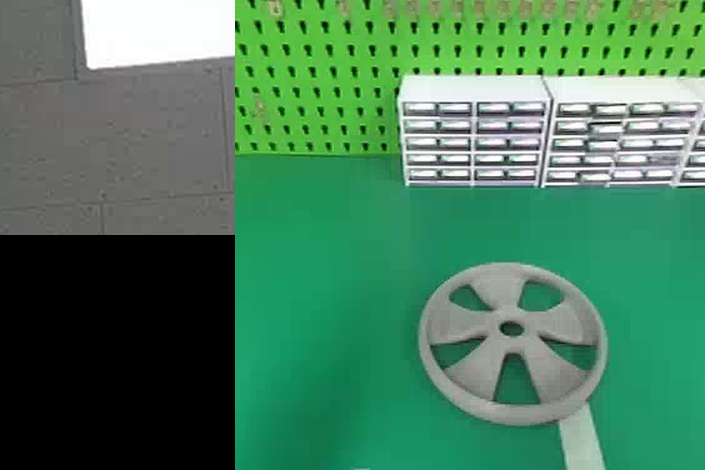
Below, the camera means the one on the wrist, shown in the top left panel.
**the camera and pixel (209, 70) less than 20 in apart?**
nope

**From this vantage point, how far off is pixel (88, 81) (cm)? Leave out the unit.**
112.7

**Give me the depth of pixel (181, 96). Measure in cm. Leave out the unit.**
114.8

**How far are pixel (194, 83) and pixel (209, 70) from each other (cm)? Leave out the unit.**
4.4

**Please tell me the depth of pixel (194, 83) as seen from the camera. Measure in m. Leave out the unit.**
1.152

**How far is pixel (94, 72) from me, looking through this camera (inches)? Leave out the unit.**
44.5

